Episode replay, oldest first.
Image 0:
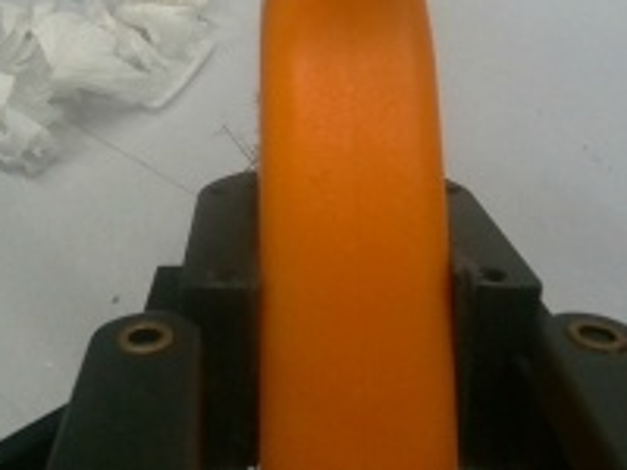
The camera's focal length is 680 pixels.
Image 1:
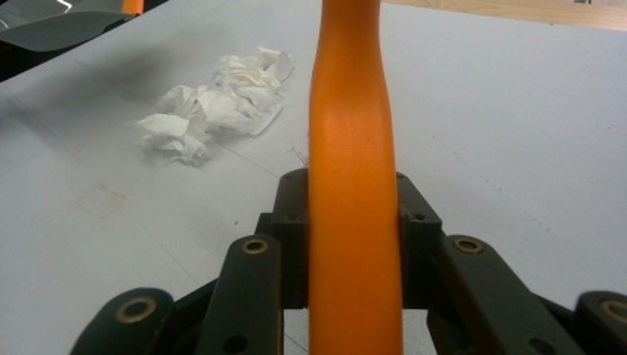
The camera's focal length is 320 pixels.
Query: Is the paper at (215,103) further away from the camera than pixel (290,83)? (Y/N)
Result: N
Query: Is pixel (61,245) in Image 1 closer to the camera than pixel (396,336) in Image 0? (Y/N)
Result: N
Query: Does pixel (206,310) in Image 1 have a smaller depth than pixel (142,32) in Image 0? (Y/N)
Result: Y
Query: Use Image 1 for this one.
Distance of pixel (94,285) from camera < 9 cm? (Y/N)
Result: N
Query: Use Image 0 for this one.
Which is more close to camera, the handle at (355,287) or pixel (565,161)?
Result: handle at (355,287)
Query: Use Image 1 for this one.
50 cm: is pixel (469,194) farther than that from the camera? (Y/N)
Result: N
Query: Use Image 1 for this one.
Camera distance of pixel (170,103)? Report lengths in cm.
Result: 32.6
